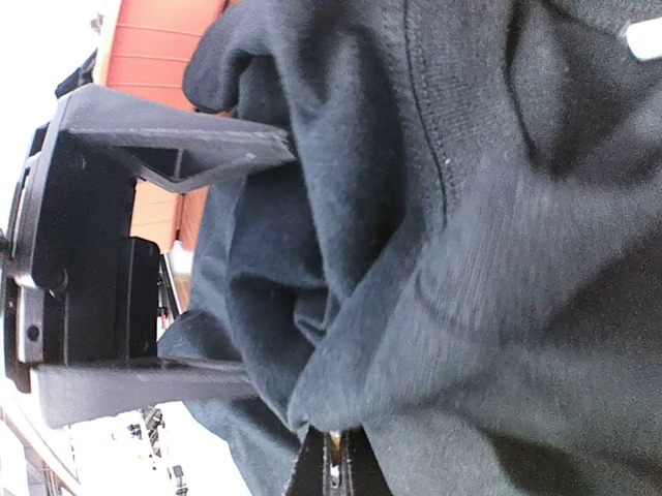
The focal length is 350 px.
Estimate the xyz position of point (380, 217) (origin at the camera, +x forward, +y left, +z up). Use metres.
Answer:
(0.093, -0.012, 0.008)

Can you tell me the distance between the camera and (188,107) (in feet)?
0.993

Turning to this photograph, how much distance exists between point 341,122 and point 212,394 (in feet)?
0.261

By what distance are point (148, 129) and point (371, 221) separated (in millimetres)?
72

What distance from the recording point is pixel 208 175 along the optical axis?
4.99 inches

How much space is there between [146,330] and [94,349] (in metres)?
0.026

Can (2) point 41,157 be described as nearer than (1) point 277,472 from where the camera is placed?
Yes

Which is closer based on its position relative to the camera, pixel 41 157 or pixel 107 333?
pixel 41 157

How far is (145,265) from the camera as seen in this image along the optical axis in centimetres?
13.5

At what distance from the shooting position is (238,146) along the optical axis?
102 mm

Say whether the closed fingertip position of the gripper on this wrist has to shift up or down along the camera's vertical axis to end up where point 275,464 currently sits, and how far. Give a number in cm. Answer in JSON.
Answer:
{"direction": "down", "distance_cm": 7.8}

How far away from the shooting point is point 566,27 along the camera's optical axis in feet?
0.240

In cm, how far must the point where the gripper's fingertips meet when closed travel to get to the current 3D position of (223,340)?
13.6

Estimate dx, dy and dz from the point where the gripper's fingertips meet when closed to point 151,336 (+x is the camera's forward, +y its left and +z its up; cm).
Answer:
(4.2, 8.1, 1.5)

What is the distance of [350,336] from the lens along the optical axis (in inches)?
3.46

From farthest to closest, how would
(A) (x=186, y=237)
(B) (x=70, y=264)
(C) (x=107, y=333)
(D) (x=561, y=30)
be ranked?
(A) (x=186, y=237) > (C) (x=107, y=333) > (B) (x=70, y=264) > (D) (x=561, y=30)

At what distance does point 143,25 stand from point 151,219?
20.8 centimetres

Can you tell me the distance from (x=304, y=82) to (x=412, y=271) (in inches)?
2.36

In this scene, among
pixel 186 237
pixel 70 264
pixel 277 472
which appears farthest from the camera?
pixel 186 237

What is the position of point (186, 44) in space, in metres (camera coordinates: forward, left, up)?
(0.261, 0.135, 0.181)

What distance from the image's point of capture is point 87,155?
10.1 centimetres

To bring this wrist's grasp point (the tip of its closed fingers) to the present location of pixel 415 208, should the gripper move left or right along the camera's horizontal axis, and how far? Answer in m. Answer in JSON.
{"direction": "right", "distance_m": 0.020}

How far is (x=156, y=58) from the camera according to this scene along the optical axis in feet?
0.818

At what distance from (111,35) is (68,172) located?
197 mm

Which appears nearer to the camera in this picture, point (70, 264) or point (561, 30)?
point (561, 30)

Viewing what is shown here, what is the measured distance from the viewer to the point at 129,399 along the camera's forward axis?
78mm

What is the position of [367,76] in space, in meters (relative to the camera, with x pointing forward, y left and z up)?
(0.083, -0.008, 0.044)
